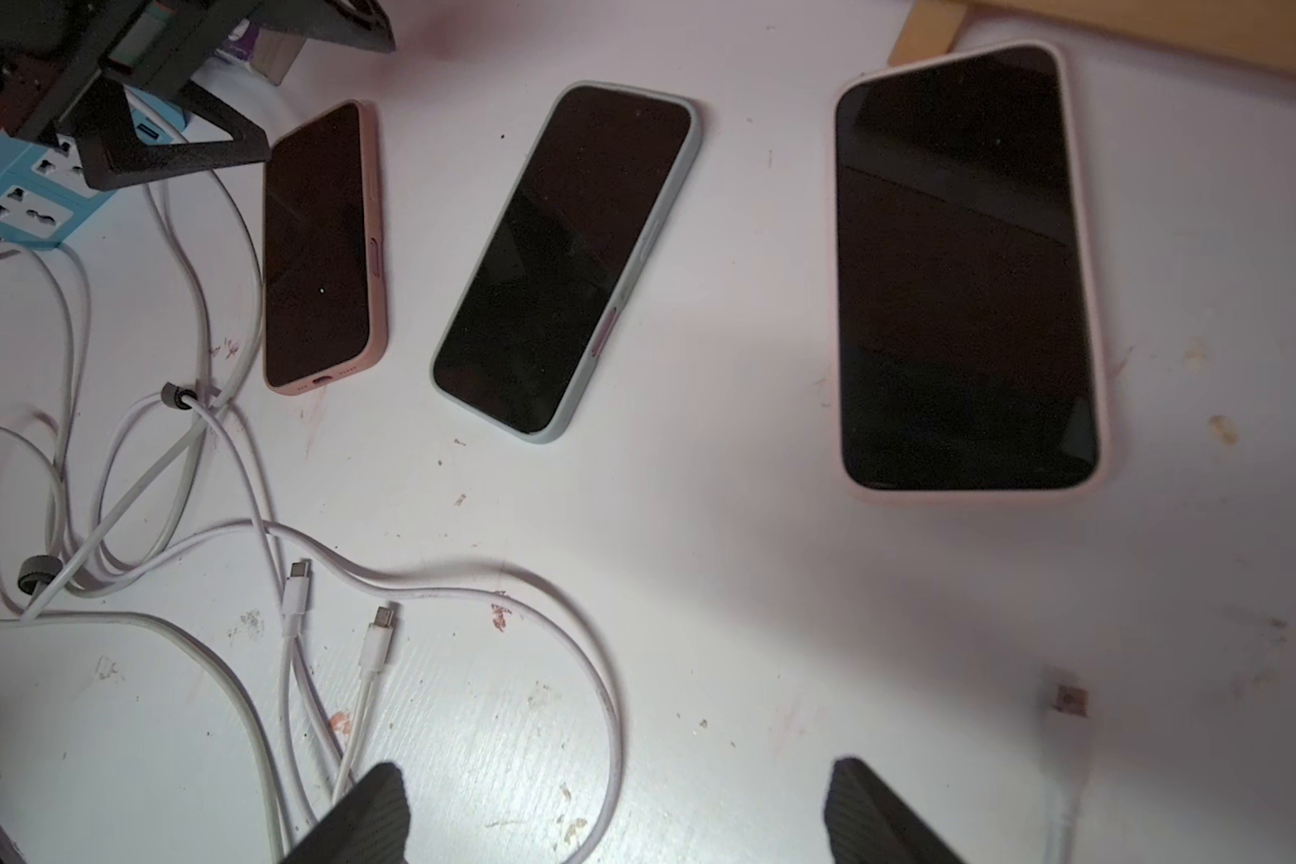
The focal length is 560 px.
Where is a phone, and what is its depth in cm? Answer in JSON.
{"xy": [604, 171], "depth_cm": 24.7}
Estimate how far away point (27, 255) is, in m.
0.43
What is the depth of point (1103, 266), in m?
0.18
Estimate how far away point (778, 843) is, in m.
0.18
